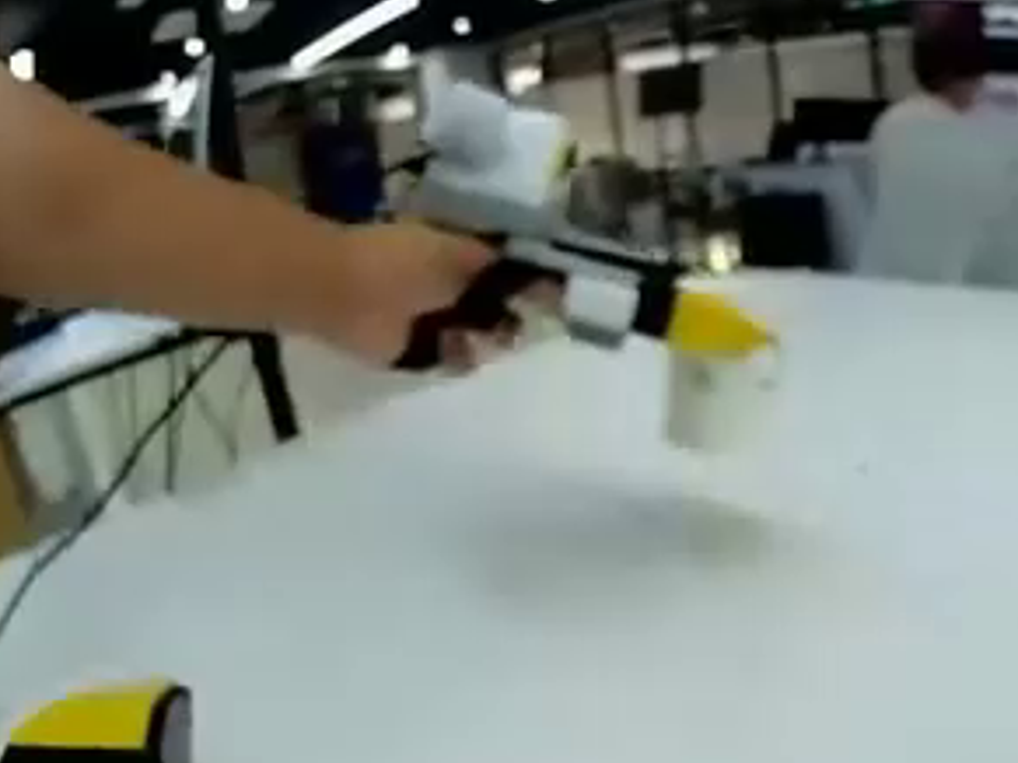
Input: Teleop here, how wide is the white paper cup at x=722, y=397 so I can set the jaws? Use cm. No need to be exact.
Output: 5 cm.
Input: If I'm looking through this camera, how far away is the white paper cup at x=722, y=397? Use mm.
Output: 369 mm.
